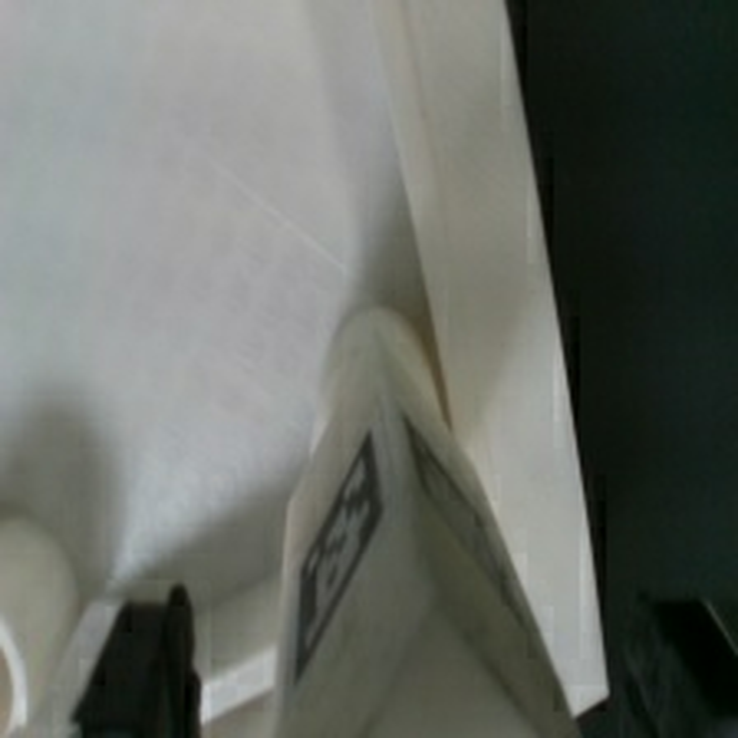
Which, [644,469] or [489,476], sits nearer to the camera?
[489,476]

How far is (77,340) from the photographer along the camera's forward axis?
145 mm

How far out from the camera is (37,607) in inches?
5.57

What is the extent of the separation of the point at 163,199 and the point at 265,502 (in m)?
0.06

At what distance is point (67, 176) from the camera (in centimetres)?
13.9

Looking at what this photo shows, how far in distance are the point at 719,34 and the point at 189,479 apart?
159 millimetres

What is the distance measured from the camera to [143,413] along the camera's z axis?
148 millimetres

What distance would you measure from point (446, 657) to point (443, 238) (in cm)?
6.7

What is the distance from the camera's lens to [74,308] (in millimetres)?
144

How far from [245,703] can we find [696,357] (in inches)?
5.31

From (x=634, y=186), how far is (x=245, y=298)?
0.351ft

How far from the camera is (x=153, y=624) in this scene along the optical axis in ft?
0.25

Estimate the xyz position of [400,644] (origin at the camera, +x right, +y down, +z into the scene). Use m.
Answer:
(0.003, 0.018, 0.059)

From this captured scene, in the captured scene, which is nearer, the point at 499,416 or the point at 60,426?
the point at 499,416

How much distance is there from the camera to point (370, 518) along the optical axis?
7.6cm

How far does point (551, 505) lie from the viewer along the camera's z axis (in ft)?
0.41

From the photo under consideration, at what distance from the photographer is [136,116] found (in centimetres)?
13.6

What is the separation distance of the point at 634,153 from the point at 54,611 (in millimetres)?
174

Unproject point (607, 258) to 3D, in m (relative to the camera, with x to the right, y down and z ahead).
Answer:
(0.065, -0.016, 0.144)

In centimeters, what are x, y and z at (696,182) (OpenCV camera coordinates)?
(8.7, -2.7, 14.1)
